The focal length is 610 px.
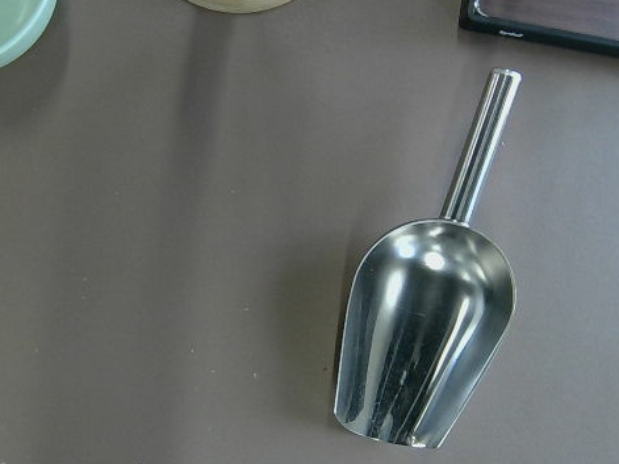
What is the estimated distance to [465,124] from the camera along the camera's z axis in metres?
0.416

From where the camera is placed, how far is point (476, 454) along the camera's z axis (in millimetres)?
402

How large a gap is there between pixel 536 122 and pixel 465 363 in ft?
0.556

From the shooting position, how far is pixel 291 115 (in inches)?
15.92

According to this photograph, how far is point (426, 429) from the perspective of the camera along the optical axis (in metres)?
0.386

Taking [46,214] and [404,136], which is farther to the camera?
[404,136]

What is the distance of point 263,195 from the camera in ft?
1.309

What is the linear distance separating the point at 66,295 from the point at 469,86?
11.83 inches

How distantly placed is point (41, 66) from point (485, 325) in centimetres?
32.8

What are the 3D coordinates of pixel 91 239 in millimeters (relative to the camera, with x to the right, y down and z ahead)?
(-141, 5, 386)

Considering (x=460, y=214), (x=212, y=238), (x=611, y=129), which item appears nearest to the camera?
(x=460, y=214)

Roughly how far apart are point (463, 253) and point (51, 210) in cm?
26.1

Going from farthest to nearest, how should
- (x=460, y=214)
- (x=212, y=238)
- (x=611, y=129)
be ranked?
(x=611, y=129) → (x=212, y=238) → (x=460, y=214)

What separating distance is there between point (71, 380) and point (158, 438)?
0.067 metres

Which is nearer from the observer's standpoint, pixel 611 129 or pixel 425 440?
pixel 425 440

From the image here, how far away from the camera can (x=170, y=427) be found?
1.258ft

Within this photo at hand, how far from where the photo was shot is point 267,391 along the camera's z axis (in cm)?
39.1

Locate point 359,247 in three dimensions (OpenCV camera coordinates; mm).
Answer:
(33, 10, 403)

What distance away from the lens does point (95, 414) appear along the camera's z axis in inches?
14.92

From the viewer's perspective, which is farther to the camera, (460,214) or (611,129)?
(611,129)

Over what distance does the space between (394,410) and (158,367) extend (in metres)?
0.153

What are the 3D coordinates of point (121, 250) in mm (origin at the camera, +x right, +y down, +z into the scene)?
(-122, 12, 387)

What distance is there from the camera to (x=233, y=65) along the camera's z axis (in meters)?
0.403
